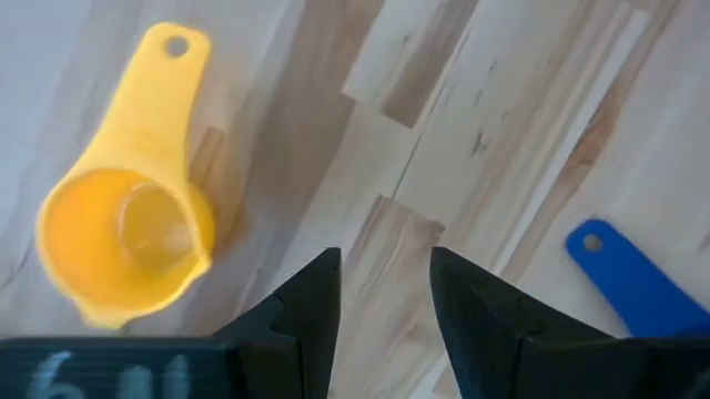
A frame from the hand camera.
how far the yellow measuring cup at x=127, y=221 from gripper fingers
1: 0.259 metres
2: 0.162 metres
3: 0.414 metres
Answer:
2
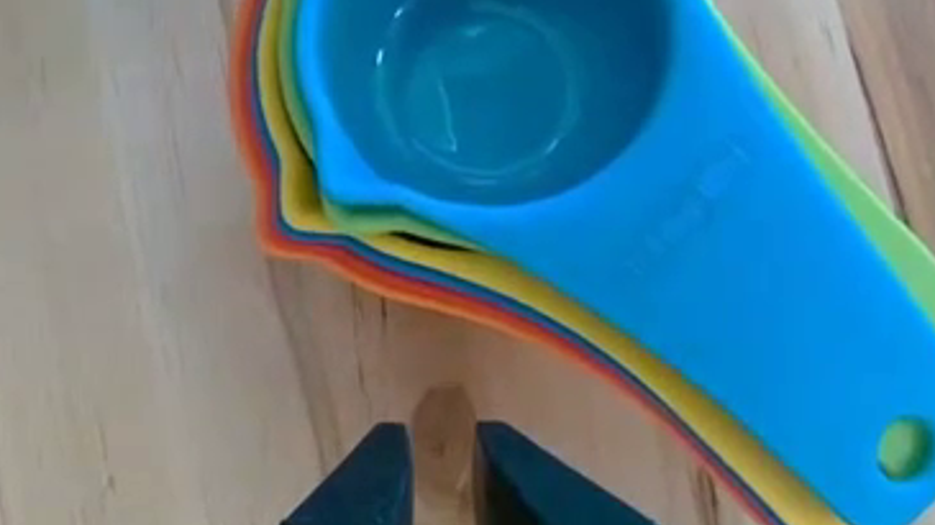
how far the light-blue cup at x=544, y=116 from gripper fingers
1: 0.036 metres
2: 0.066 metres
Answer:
2
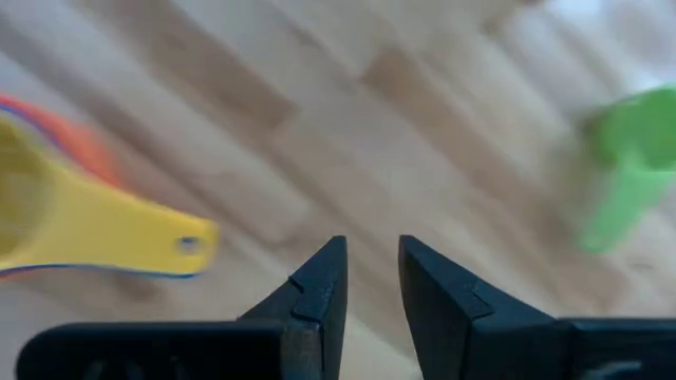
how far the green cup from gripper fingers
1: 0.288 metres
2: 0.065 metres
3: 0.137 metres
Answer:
1
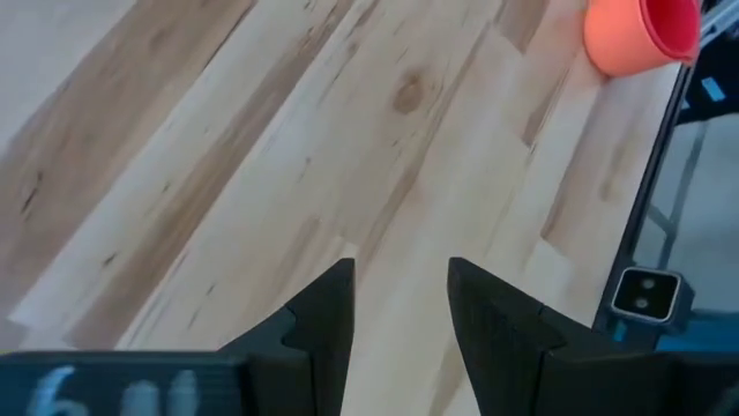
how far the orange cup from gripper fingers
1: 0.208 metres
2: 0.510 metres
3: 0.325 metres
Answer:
3
